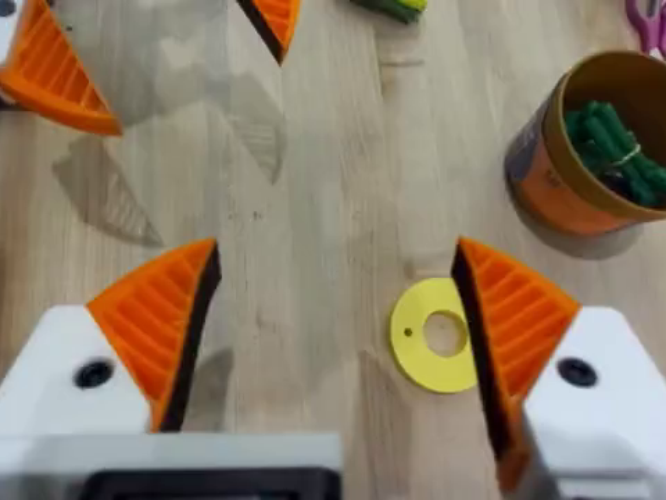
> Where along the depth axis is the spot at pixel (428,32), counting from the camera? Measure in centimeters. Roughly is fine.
49 centimeters
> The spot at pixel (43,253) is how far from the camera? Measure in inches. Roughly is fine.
15 inches
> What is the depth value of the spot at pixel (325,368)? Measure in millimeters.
388 millimeters
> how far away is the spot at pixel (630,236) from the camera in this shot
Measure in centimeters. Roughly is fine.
47 centimeters
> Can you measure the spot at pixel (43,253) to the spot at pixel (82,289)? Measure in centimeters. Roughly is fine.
4 centimeters
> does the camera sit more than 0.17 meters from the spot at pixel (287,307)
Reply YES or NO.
YES
